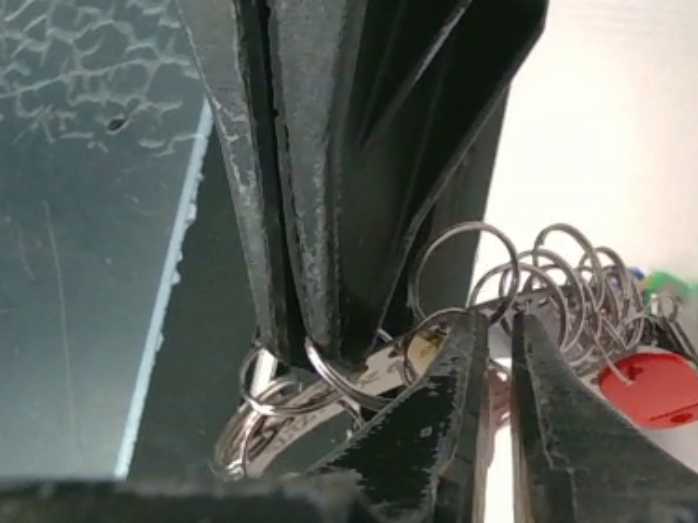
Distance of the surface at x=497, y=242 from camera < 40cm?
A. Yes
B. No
A.
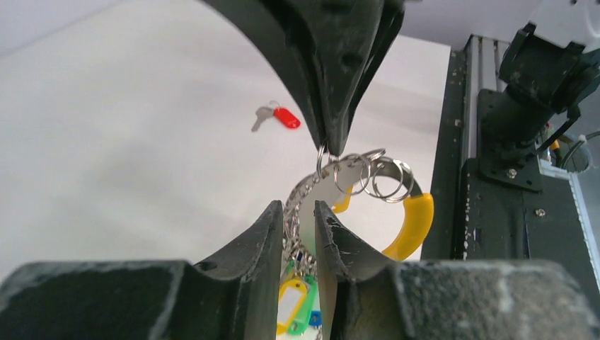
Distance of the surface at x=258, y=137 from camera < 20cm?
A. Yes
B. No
B.
